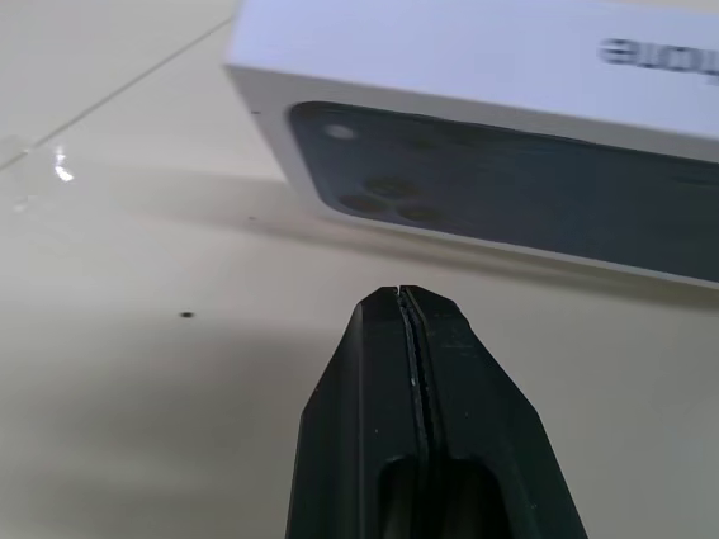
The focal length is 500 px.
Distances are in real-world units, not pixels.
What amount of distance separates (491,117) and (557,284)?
95 millimetres

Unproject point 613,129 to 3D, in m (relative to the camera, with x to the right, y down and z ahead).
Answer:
(0.049, -0.027, 0.097)

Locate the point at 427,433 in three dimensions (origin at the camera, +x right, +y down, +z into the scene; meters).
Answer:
(0.008, 0.020, 0.062)

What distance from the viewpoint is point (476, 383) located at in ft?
0.219

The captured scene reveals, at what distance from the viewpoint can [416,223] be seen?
16.7 cm

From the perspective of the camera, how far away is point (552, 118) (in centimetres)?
9.8

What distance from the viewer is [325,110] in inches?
4.55

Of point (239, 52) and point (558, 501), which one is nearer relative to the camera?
point (558, 501)

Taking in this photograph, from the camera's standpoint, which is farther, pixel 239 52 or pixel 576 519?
pixel 239 52

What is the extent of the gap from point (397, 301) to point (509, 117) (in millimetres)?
45

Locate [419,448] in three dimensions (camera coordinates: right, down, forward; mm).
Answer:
(7, 21, 60)

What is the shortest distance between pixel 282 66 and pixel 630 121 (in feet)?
0.232

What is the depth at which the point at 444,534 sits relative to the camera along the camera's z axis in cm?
6.4

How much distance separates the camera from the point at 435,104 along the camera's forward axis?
103 millimetres

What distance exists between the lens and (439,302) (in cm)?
8.5

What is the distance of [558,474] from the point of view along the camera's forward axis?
0.199 ft

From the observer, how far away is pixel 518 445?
0.203 ft

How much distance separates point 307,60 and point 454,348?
6.9 cm
